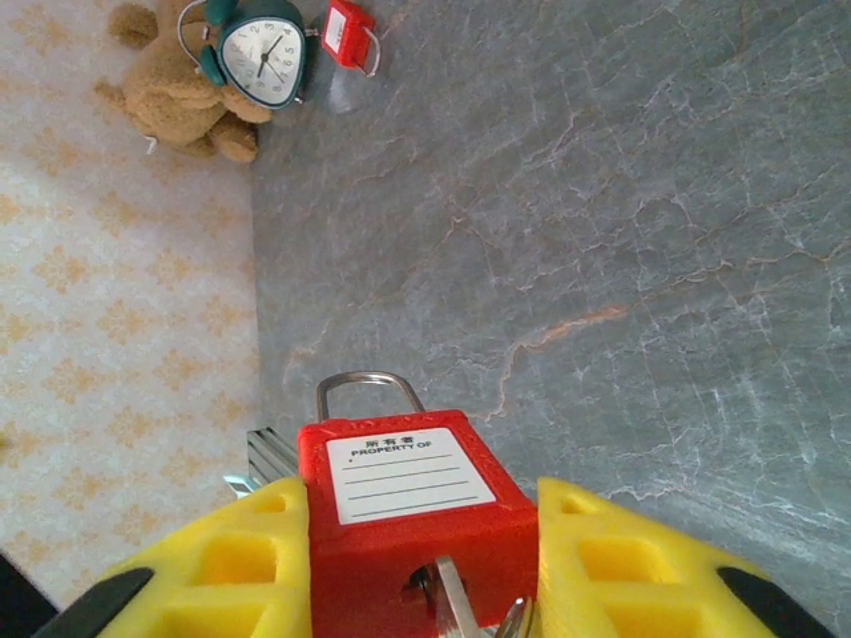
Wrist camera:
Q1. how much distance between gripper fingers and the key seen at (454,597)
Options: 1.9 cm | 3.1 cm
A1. 1.9 cm

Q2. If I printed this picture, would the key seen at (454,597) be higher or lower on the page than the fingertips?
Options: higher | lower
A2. lower

